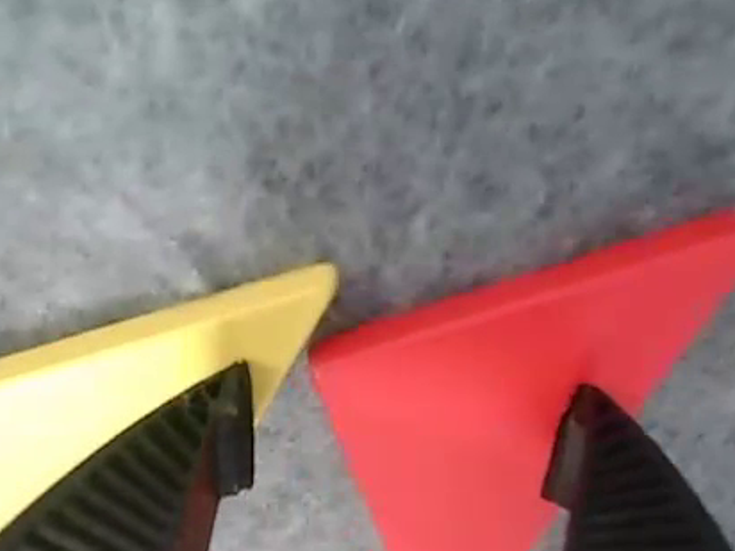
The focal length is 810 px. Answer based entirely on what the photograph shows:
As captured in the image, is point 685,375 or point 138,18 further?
point 685,375

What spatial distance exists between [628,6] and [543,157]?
2.1 cm

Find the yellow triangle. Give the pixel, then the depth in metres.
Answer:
(36, 414), 0.119 metres

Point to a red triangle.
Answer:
[516, 373]

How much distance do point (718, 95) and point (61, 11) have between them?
0.085 meters

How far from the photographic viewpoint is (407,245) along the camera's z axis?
117 mm

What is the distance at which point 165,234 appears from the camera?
115 millimetres

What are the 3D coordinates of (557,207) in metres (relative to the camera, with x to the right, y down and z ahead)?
(0.026, -0.009, 0.115)

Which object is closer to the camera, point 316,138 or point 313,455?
point 316,138

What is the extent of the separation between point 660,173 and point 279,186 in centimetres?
5.2

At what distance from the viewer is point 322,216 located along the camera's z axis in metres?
0.115

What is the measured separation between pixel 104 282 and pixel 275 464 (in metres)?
0.042

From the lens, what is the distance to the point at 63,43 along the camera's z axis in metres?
0.103

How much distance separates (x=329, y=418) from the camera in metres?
0.130

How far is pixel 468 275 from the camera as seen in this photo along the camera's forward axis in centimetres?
12.0

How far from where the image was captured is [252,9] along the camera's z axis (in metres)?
0.102

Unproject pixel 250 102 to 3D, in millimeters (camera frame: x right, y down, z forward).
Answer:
(-16, -23, 107)

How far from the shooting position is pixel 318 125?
0.358 feet
